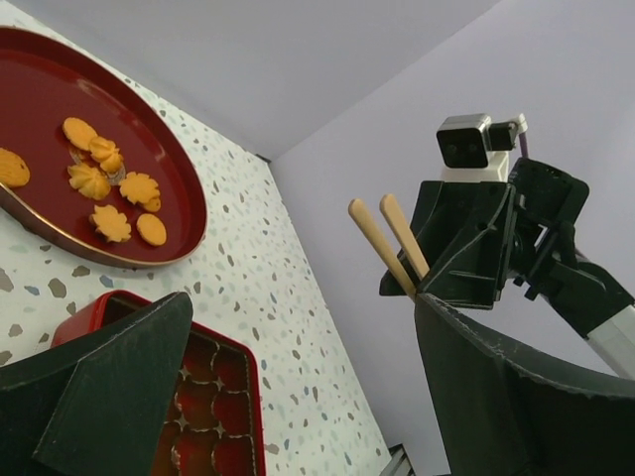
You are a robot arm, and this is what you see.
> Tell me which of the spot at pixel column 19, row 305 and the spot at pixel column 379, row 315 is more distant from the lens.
spot at pixel column 379, row 315
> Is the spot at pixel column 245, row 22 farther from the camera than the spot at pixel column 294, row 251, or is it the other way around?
spot at pixel column 294, row 251
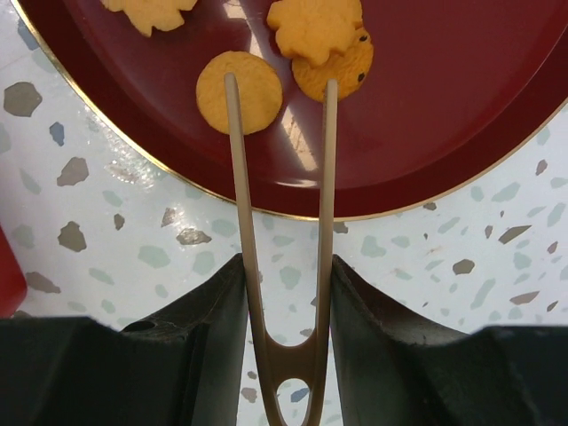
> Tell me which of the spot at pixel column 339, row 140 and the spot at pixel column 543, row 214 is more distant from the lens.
spot at pixel column 543, row 214
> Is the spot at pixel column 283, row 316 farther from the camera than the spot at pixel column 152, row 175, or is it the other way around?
spot at pixel column 283, row 316
